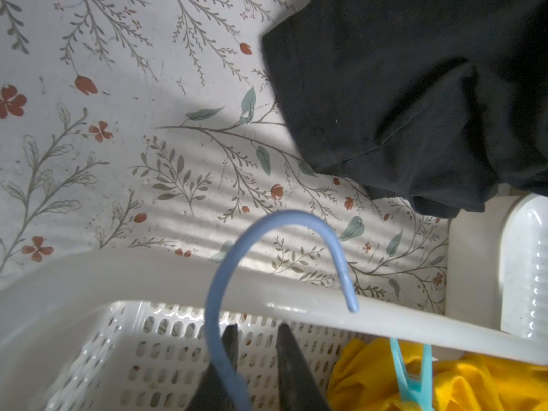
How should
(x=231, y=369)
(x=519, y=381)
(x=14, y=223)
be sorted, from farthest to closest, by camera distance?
(x=519, y=381) → (x=14, y=223) → (x=231, y=369)

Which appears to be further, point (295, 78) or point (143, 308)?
point (295, 78)

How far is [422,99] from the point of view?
18.5cm

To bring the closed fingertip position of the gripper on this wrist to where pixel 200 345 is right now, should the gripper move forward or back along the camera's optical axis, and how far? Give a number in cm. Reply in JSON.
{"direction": "forward", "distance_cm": 7.3}

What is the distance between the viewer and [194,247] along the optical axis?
0.166 metres

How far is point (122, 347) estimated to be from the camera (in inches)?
5.64

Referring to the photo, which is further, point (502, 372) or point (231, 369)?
point (502, 372)

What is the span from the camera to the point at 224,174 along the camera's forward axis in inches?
6.78

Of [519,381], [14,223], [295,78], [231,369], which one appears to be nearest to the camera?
[231,369]

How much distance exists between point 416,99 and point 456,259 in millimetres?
192

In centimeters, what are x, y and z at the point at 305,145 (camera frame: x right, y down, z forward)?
(2.4, -4.4, 18.5)

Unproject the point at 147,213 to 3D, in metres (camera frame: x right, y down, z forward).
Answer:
(-0.087, 0.005, 0.151)

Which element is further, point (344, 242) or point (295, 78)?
point (344, 242)

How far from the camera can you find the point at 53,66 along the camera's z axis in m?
0.123

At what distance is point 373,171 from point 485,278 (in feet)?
0.542

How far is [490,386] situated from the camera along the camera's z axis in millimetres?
191

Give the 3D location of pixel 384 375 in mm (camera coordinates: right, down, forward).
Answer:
(88, 128, 193)

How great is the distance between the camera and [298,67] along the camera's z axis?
0.557 feet

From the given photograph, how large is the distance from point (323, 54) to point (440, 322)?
173 mm

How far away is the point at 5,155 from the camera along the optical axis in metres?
0.117

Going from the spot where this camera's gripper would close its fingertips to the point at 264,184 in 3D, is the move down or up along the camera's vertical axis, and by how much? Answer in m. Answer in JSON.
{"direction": "up", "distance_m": 0.066}

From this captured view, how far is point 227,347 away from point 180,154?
0.402ft

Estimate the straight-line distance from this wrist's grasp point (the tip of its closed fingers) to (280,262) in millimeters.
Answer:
104

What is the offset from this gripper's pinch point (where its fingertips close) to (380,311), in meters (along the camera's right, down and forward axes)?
(0.056, -0.005, 0.016)

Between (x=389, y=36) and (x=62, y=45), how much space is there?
20.4 cm

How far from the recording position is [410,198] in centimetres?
24.0
